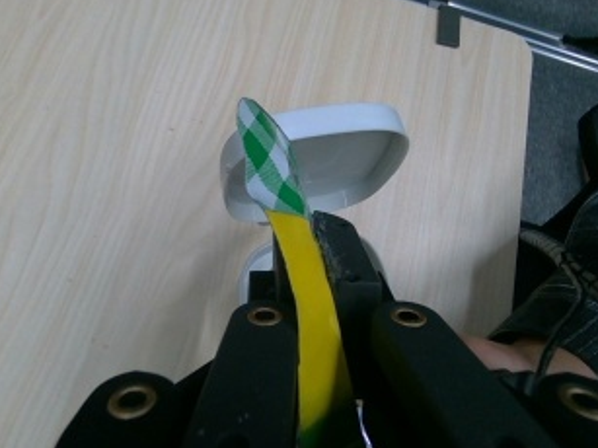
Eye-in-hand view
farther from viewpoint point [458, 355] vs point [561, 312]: Point [561, 312].
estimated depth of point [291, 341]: 0.068 m.
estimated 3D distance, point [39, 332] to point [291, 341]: 0.271 m.
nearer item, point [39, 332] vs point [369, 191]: Point [369, 191].
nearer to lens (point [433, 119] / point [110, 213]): Point [110, 213].
